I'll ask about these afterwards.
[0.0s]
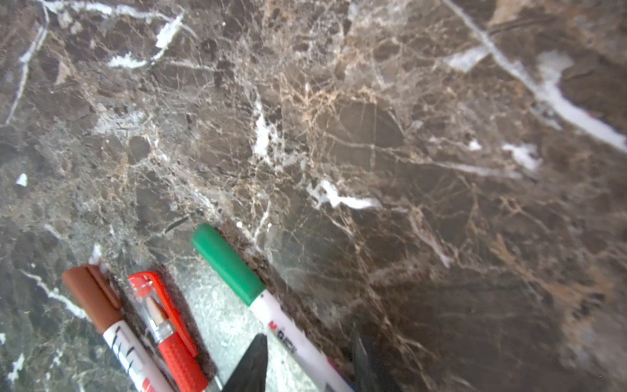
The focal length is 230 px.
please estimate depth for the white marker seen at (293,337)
9.9 cm.
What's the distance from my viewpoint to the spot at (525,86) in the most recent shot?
9.0 cm.
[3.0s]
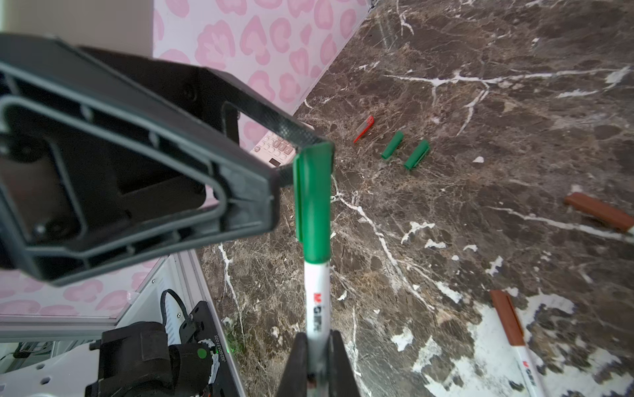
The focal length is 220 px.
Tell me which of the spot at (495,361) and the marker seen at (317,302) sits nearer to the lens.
The marker seen at (317,302).
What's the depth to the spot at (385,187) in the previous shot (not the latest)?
10.0 cm.
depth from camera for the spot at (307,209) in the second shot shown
8.2 cm.
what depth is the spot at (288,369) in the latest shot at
6.9 cm.
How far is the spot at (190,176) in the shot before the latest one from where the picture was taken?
12.3 cm.
